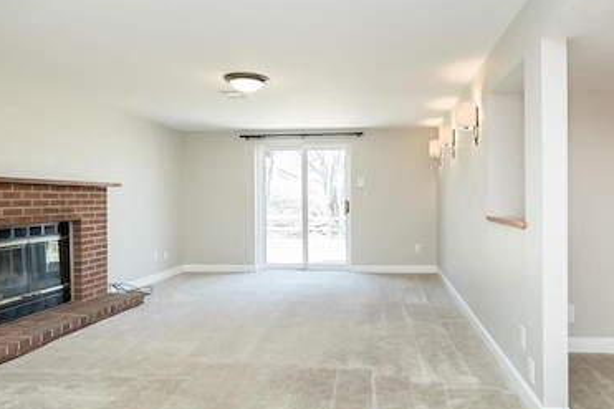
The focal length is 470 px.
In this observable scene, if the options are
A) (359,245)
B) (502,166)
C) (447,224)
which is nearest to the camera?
(502,166)

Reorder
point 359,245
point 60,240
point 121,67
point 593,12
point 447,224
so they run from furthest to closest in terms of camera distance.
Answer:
point 359,245 → point 447,224 → point 60,240 → point 121,67 → point 593,12

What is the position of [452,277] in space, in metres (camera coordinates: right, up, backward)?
(1.68, -0.83, -5.21)

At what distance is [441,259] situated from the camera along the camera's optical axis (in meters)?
6.41

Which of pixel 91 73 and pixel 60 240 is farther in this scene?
pixel 60 240

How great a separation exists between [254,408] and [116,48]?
258 cm

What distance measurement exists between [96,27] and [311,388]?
2.55 m

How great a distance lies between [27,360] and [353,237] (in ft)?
15.3

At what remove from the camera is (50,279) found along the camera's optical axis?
4.65m

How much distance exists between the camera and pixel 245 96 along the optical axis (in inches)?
189

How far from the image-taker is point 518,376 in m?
2.55

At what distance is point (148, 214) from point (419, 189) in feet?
12.8

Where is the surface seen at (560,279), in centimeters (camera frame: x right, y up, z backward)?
(122, -36, -216)

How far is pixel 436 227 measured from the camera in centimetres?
692

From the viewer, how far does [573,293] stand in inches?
131

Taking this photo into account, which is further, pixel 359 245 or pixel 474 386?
pixel 359 245

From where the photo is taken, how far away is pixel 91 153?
5169 mm

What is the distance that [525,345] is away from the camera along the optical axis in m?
2.47

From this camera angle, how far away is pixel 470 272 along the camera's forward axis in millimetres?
4042

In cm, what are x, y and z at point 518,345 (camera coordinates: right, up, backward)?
(122, -81, -260)

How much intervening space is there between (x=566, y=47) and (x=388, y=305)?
10.5 ft

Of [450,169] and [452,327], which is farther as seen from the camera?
[450,169]

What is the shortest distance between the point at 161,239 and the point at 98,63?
3.47 metres
